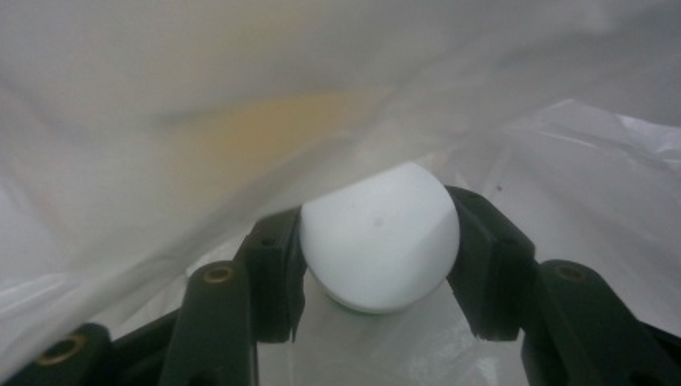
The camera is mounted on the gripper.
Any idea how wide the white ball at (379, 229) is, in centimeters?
about 3.6 cm
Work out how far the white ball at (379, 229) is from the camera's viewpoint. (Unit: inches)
about 3.2 in
